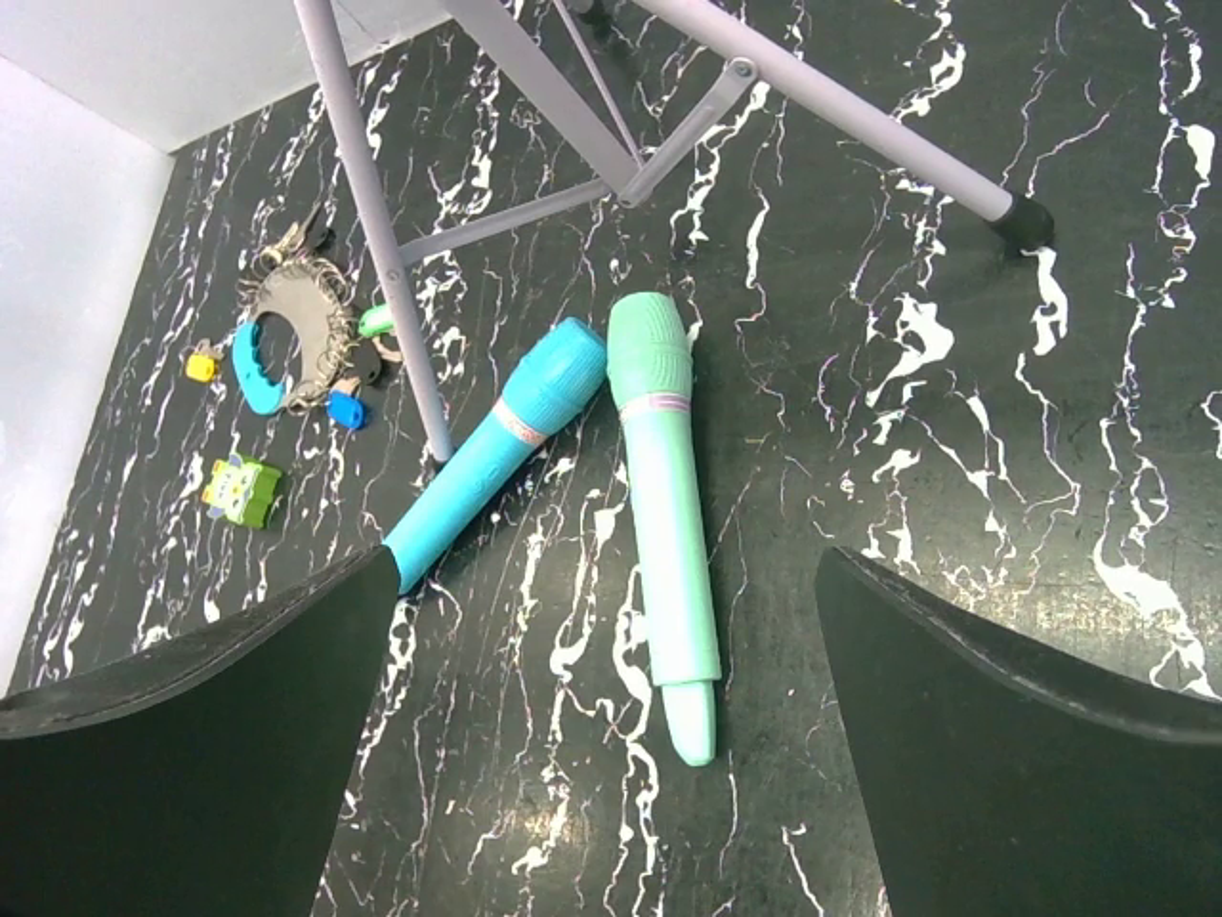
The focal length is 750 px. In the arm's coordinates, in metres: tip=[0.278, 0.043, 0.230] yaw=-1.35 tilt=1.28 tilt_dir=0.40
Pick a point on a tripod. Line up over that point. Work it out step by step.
Tripod: at (631, 176)
Spot straight below the gripper: (872, 667)
Error right in the image ≈ -0.085 m
Error up in the image ≈ 0.263 m
Image right, in the arm's axes = (cos(yaw), sin(yaw)) = (cos(-1.35), sin(-1.35)) = (0.219, -0.976)
Image up, in the arm's axes = (-sin(yaw), cos(yaw)) = (0.976, 0.219)
Move = error right * image right + error up * image up = -0.085 * (0.219, -0.976) + 0.263 * (0.976, 0.219) = (0.238, 0.141) m
Target = tip + move = (0.278, 0.043) + (0.238, 0.141) = (0.516, 0.184) m
Length of the move = sqrt(0.238^2 + 0.141^2) = 0.277 m
Lined up already (within 0.02 m)? 0.277 >= 0.02, so no
